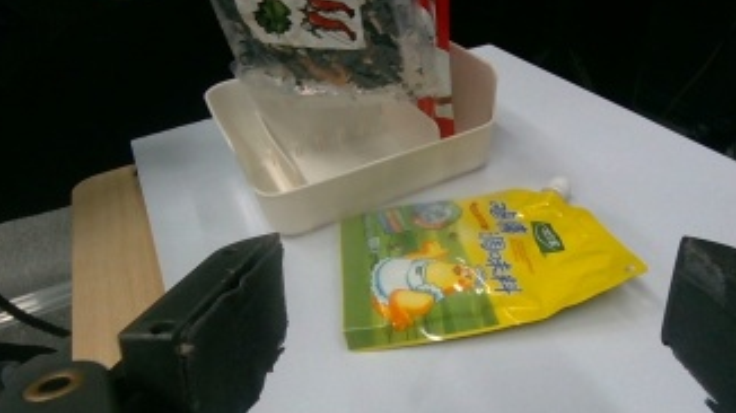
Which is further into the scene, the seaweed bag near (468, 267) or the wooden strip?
wooden strip

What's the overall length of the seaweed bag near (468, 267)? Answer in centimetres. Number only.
19.9

